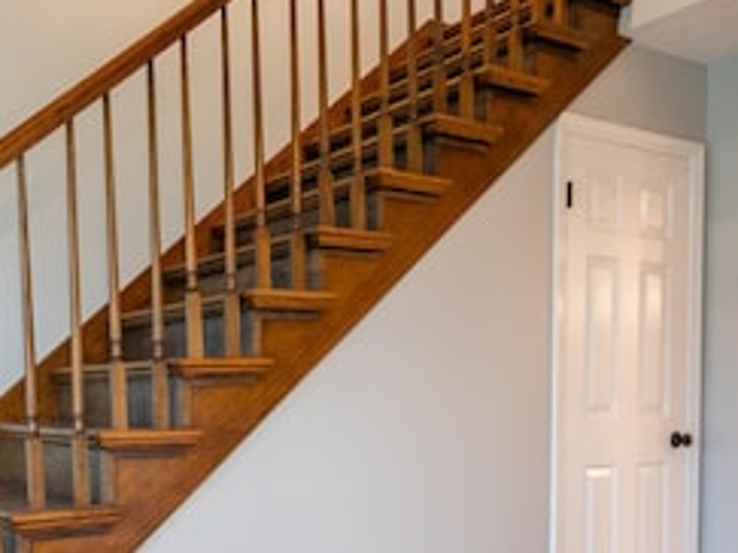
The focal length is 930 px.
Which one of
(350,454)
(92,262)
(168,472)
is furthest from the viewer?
(92,262)

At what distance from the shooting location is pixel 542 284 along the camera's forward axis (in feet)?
10.6

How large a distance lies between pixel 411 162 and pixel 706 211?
143cm

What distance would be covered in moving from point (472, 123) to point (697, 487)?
1700 millimetres

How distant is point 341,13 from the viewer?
4029 mm

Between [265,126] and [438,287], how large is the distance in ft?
3.80

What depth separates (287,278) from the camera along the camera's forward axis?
2.72 meters

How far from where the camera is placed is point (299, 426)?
8.41 feet

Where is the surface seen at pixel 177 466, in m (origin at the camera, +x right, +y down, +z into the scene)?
(-0.49, 0.48, 2.28)

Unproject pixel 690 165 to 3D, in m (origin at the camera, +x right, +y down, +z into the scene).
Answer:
(1.16, -0.38, 3.78)

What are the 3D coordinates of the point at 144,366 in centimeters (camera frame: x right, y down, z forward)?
(-60, 24, 241)

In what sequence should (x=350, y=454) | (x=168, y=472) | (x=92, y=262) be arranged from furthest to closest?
(x=92, y=262) → (x=350, y=454) → (x=168, y=472)

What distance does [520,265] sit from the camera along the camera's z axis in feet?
10.4

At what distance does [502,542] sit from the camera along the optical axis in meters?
3.04

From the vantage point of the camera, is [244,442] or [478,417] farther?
[478,417]

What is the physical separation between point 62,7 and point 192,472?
182 cm

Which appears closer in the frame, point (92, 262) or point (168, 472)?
point (168, 472)

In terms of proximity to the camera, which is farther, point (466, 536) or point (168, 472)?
point (466, 536)

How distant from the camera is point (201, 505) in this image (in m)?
2.34

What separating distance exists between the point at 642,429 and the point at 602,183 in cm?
89

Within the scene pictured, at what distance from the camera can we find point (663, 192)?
145 inches

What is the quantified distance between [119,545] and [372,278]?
106 cm

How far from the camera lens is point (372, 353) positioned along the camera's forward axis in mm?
2757
